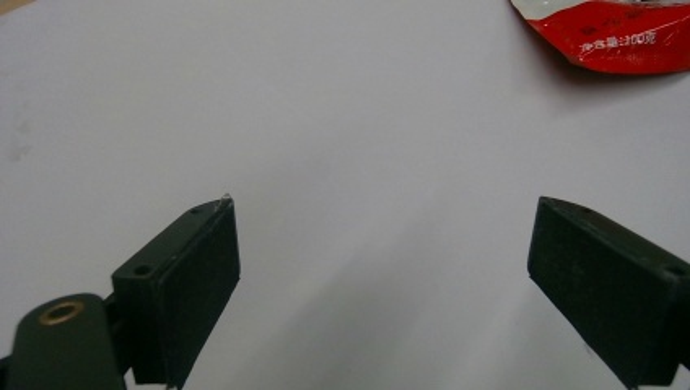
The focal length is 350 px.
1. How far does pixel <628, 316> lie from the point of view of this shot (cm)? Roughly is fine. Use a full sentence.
From the viewpoint of this photo, pixel <628, 316> is 7 centimetres away.
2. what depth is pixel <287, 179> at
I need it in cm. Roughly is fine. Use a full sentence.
Pixel <287, 179> lies at roughly 18 centimetres from the camera.
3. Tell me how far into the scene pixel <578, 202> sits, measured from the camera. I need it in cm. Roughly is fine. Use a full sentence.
Pixel <578, 202> is at a depth of 16 centimetres.
